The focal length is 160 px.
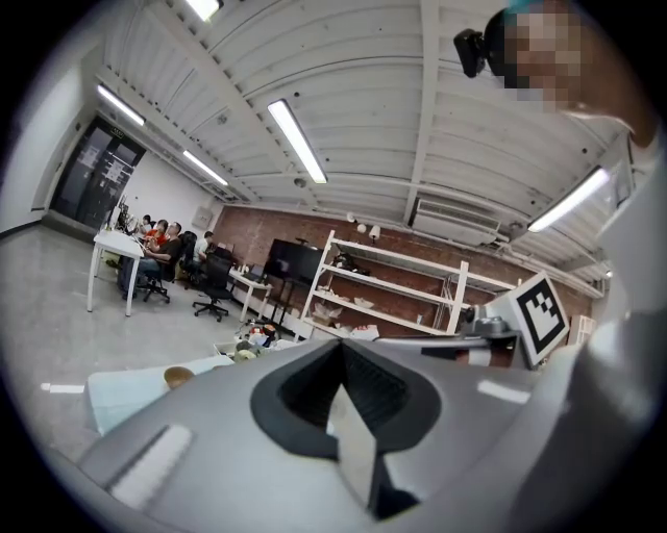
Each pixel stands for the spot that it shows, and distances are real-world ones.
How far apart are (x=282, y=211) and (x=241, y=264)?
1.679 meters

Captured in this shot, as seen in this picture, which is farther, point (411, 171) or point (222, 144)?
point (222, 144)

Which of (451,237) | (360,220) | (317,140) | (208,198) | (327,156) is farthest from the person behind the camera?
(208,198)

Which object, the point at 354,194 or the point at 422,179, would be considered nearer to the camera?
the point at 422,179

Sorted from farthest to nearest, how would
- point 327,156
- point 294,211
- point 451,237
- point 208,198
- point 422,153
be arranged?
point 208,198
point 294,211
point 451,237
point 327,156
point 422,153

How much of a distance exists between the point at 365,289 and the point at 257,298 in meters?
2.247

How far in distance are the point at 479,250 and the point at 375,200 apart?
203.8 cm

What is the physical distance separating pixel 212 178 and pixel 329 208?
313.6 cm

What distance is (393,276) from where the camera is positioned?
2.534 metres

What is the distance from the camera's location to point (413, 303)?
7.750 feet

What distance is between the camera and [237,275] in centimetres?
278.2

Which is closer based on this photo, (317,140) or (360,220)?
(317,140)

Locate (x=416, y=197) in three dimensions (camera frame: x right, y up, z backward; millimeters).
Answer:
(1206, 1012, -2093)

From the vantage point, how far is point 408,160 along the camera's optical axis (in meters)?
1.588

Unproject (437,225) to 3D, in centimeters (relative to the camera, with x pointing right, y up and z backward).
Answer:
(154.8, 60.4, -211.8)

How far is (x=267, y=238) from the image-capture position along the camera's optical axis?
11.623ft

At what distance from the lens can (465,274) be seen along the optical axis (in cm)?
169.2

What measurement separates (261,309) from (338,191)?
8.906ft

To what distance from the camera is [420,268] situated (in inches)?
85.47

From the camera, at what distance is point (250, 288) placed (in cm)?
252.8

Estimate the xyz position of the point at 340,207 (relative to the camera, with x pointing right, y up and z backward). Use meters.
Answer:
(0.105, 1.235, -3.268)

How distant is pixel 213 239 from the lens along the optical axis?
4197 millimetres

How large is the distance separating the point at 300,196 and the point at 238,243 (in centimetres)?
212.2
